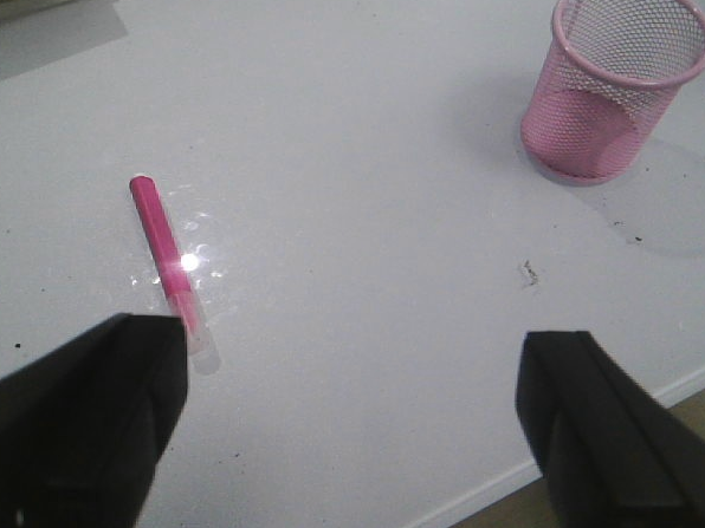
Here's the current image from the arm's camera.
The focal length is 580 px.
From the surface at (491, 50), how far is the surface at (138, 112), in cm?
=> 27.9cm
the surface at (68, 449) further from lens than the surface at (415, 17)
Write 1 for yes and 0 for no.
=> 0
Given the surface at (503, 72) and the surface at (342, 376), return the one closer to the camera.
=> The surface at (342, 376)
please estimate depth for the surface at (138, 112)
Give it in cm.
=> 44.0cm
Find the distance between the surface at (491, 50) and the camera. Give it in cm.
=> 45.4cm
